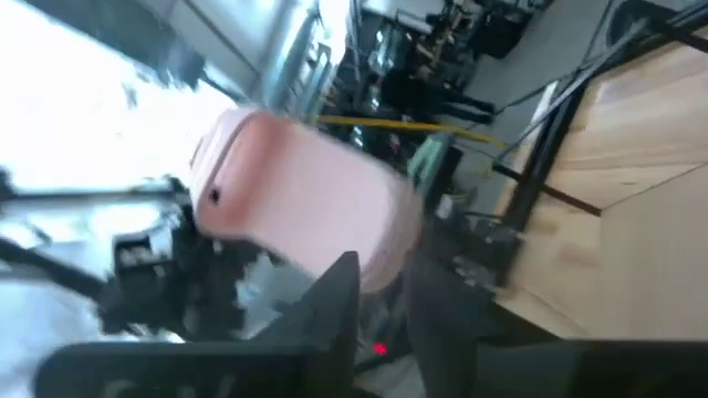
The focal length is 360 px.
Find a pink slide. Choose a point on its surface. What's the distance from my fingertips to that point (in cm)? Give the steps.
Where the fingertips would meet: pixel (386, 263), depth ≈ 10.9 cm
Pink slide: pixel (293, 194), depth ≈ 27.3 cm
Ahead = object depth - fingertip depth = 27.3 - 10.9 = 16.4 cm
Right of the fingertips ≈ -5.4 cm
Down from the fingertips ≈ -2.5 cm
Straight-line distance = √(ahead² + right² + down²) = √(16.4² + (-5.4)² + (-2.5)²) = 17.4 cm
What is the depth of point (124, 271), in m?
0.326
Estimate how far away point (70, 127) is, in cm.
249.9
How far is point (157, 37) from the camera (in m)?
2.360
